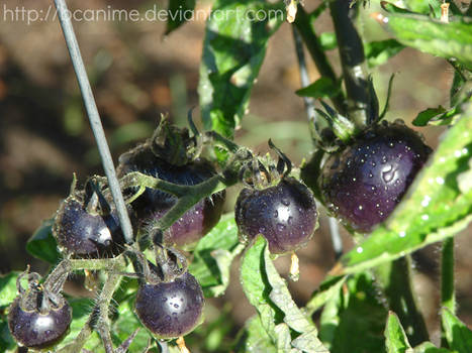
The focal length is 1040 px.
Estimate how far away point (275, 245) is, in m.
0.400
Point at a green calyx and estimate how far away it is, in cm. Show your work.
Position in the image: (174, 143)
Edge pixels: (155, 131), (197, 156)
Size in pixels = sqrt((197 - 155)**2 + (156 - 131)**2) = 49 px
Physical size ~ 2.1 cm
Distance from the camera = focal length * physical size / size in pixels = 1040 * 2.1 / 49 = 44.6 cm
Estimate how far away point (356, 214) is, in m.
0.401
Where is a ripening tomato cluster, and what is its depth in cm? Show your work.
Position in the image: (257, 213)
Edge pixels: (17, 285), (427, 146)
Size in pixels = sqrt((427 - 17)**2 + (285 - 146)**2) = 433 px
Physical size ~ 16.6 cm
Distance from the camera = focal length * physical size / size in pixels = 1040 * 16.6 / 433 = 39.9 cm
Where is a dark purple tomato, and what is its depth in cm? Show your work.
Position in the image: (372, 174)
Edge pixels: (334, 213), (414, 132)
Size in pixels = sqrt((414 - 334)**2 + (213 - 132)**2) = 114 px
Physical size ~ 4.4 cm
Distance from the camera = focal length * physical size / size in pixels = 1040 * 4.4 / 114 = 40.1 cm
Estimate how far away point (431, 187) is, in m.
0.315
